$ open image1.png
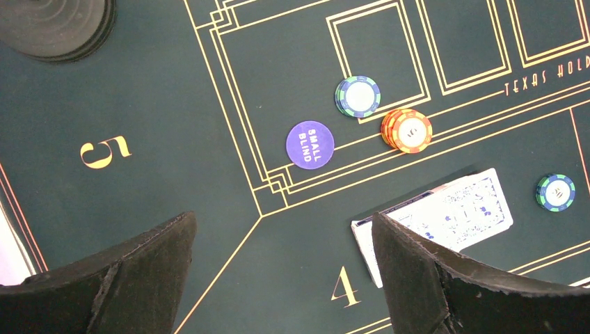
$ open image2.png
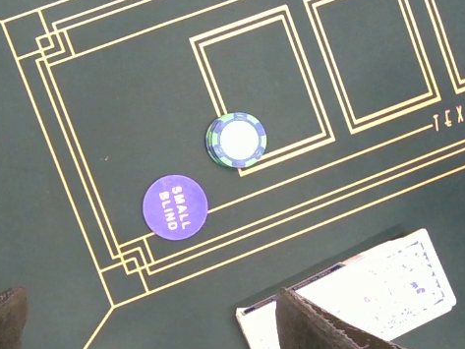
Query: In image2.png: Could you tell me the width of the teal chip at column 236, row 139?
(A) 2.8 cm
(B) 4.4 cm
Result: (B) 4.4 cm
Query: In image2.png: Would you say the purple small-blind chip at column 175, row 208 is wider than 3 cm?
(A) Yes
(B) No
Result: (A) Yes
